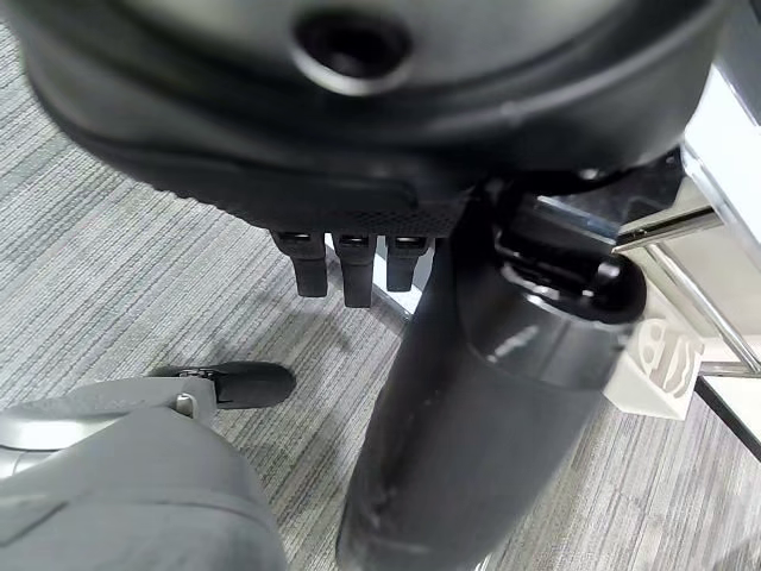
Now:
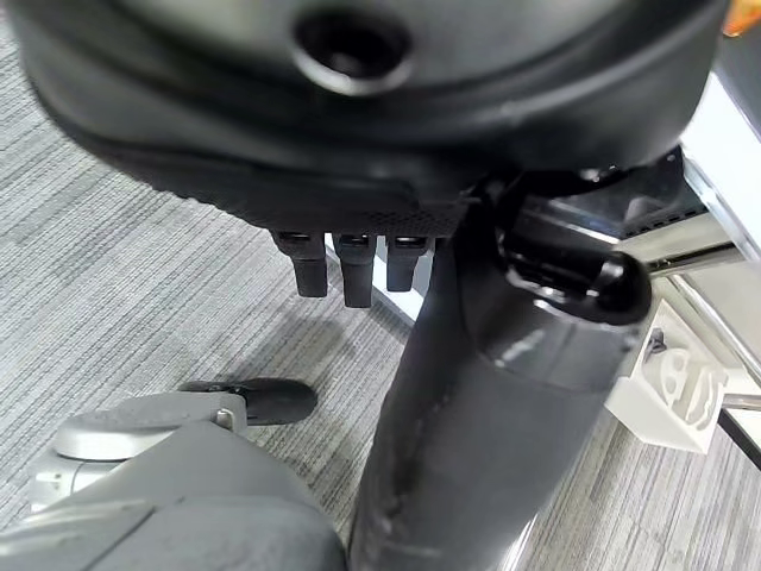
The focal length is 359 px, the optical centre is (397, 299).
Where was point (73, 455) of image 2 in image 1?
[13, 445]
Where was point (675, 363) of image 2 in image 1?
[653, 333]
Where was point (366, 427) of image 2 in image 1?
[348, 408]
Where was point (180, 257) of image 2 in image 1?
[142, 238]
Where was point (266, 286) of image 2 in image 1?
[237, 266]
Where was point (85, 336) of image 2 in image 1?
[45, 322]
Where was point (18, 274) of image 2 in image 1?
out of view
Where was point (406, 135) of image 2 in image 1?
on the gripper
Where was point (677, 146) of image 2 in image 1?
on the gripper
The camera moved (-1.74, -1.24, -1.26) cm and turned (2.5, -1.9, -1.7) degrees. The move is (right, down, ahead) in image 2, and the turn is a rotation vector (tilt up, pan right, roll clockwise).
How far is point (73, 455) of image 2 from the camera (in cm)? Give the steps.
Match in image 1: (13, 445)
Lens distortion: small
Without the rotation = (13, 445) rotated by (-2.5, 1.9, 1.7) degrees = (27, 447)
Disparity in x = 27 − 73 = -46 px
Pixels from centre = 27 − 397 = -370 px
Depth = (focal length × move right − pixels from centre × move ahead) ÷ disparity = (359 × (-1.74) − (-370) × (-1.26)) ÷ (-46) = (-624.66 − 466.2) ÷ (-46) = -1090.86 ÷ (-46) = 23.7 cm
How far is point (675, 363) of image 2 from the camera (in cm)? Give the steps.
Match in image 1: (653, 333)
Lens distortion: small
Without the rotation = (653, 333) rotated by (-2.5, 1.9, 1.7) degrees = (672, 358)
Disparity in y = 358 − 363 = -5 px, too small to triangulate
Depth by eye ≈ 72.4 cm
